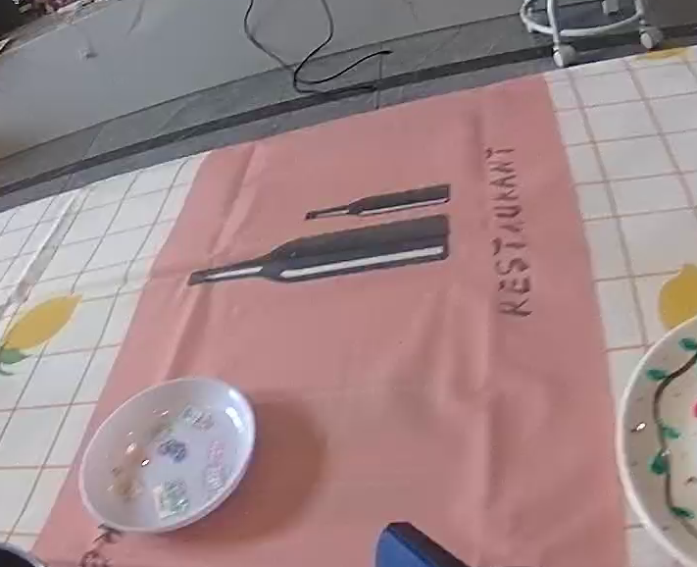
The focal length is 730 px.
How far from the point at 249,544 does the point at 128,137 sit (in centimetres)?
160.8

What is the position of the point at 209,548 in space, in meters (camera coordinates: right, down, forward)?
(-0.062, 0.124, 0.324)

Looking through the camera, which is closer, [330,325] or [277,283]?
[330,325]

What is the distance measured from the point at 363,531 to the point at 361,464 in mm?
36

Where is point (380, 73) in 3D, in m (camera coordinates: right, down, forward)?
(0.085, -0.464, 1.593)

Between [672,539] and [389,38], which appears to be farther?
[389,38]

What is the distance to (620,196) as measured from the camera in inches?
16.72

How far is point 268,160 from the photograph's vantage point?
0.589 m

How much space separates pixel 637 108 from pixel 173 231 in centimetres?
36.0

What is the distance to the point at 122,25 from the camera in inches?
68.02

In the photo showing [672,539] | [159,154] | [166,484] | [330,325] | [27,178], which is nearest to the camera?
[672,539]

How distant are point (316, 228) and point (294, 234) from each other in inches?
0.60

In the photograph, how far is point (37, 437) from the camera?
41.9 centimetres

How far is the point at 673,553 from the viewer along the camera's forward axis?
0.811ft

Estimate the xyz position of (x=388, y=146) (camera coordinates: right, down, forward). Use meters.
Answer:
(0.032, -0.102, 0.548)

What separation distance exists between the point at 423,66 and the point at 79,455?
52.92 inches

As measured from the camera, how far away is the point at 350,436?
354 mm

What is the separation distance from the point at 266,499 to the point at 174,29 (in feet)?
5.326

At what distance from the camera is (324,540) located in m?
0.313

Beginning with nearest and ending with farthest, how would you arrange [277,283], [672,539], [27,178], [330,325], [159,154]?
1. [672,539]
2. [330,325]
3. [277,283]
4. [159,154]
5. [27,178]

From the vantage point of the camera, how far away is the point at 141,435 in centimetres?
38.6

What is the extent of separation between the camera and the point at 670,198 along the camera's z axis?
411 millimetres

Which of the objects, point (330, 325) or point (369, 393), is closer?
point (369, 393)
